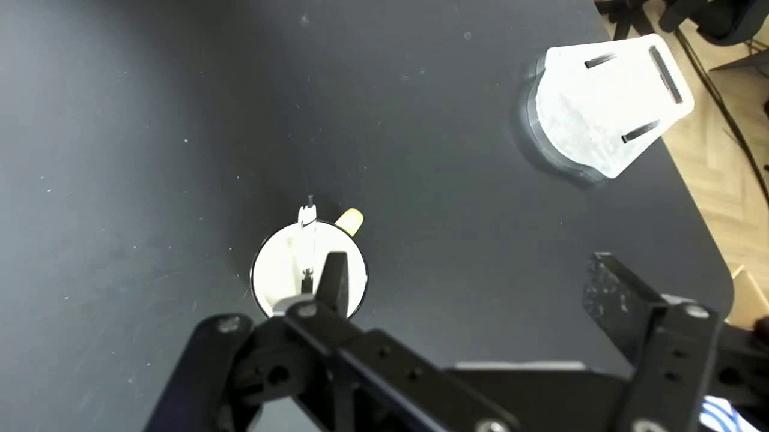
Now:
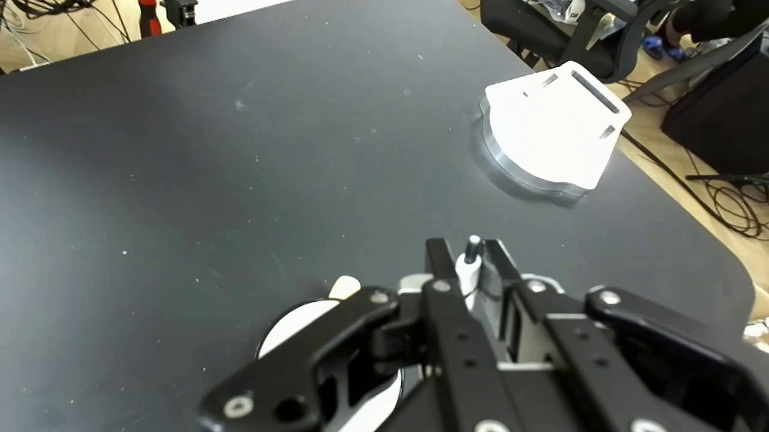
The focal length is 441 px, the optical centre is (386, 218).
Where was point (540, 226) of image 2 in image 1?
[548, 200]
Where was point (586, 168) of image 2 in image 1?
[612, 158]
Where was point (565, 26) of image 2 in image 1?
out of view
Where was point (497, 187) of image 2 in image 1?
[521, 153]
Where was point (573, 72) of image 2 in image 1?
[651, 47]
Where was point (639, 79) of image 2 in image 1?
[765, 41]
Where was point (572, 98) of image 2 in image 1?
[636, 78]
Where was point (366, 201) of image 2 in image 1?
[394, 140]
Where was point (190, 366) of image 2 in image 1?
[220, 244]
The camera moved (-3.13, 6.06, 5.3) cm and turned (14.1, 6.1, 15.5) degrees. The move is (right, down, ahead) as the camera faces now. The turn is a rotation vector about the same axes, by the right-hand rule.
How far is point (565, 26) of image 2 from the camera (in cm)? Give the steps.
Same point in image 1: out of view, so can't triangulate
Depth by eye ≈ 136.5 cm
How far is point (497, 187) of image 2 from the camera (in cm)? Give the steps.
Same point in image 1: (521, 153)
Lens distortion: small
With the camera's turn undone = (521, 153) rotated by (-14.1, -6.1, -15.5) degrees = (463, 235)
Parallax in y = 235 - 187 = 48 px
Pixels from centre = 235 - 218 = 17 px
Depth = (focal length * move down - pixels from centre * move ahead) / parallax = (441 * 6.06 - 17 * 5.3) / 48 = (2672.46 - 90.1) / 48 = 2582.36 / 48 = 53.8 cm
